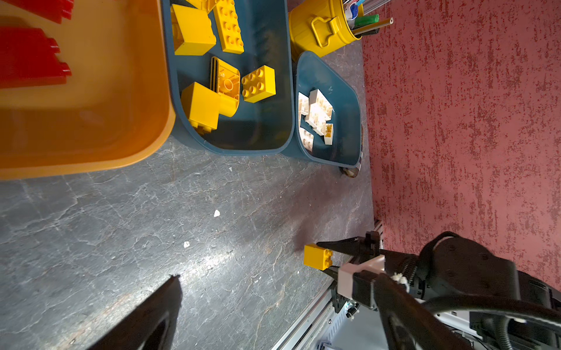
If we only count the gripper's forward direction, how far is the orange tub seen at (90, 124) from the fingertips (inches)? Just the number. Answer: 4.4
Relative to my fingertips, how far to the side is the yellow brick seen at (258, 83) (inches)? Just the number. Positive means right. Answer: -0.9
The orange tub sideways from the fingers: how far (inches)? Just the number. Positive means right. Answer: -6.3
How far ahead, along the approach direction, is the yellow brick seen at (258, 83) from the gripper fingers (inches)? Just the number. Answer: 8.9
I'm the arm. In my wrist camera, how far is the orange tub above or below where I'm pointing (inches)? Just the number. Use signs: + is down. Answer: -1.8
